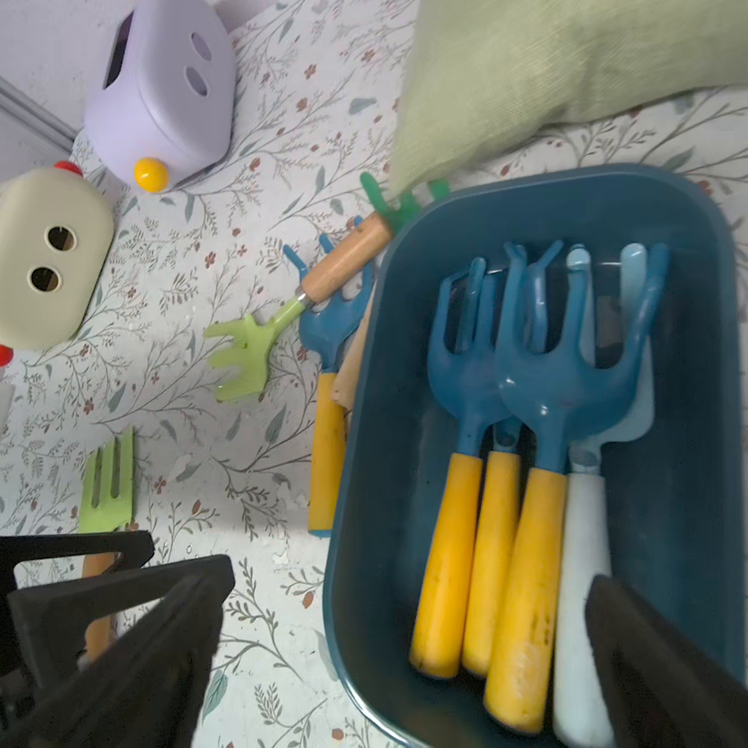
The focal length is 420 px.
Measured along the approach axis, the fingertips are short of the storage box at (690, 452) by 92 mm.
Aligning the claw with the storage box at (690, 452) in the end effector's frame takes 129 mm right and 29 mm down.
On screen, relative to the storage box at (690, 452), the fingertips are lower.
